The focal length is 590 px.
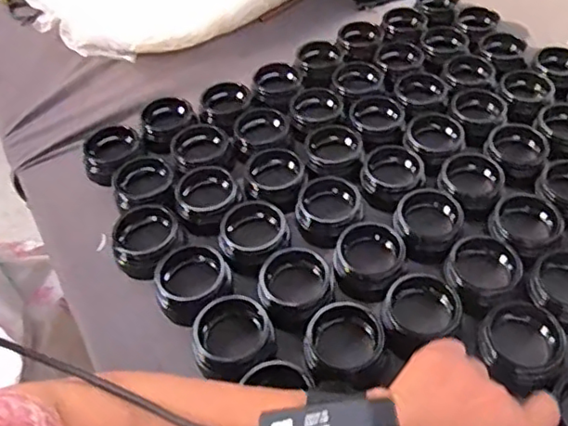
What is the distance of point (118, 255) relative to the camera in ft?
1.870

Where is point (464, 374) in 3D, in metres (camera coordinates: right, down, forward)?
(0.110, 0.097, 0.362)

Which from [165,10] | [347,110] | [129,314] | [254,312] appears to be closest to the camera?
[254,312]

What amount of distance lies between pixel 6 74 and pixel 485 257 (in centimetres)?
66.8

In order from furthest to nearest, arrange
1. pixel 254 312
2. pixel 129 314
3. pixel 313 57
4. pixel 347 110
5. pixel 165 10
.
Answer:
pixel 165 10, pixel 313 57, pixel 347 110, pixel 129 314, pixel 254 312

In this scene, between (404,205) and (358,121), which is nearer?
(404,205)

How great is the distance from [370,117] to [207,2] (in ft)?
1.360

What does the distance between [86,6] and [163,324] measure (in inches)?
20.61

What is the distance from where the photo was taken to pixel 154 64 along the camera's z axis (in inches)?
30.64

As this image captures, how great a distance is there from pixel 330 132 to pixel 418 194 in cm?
11.9

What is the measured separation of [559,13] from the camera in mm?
846

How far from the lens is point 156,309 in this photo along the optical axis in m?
0.552

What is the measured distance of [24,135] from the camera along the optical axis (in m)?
0.709

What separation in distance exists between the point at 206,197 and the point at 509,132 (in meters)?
0.321

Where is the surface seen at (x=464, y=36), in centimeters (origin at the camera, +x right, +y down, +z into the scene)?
(23.4, -22.9, 73.3)

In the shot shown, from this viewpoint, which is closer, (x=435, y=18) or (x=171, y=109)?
(x=171, y=109)

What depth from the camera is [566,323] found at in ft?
1.600

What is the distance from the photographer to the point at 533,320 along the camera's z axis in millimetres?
467

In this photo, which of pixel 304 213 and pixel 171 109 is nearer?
pixel 304 213

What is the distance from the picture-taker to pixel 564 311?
48.9 centimetres

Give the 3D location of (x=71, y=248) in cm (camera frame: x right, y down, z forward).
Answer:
(-20.3, 3.2, 58.3)

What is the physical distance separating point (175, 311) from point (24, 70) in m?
0.468

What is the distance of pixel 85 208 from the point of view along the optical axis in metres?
0.613
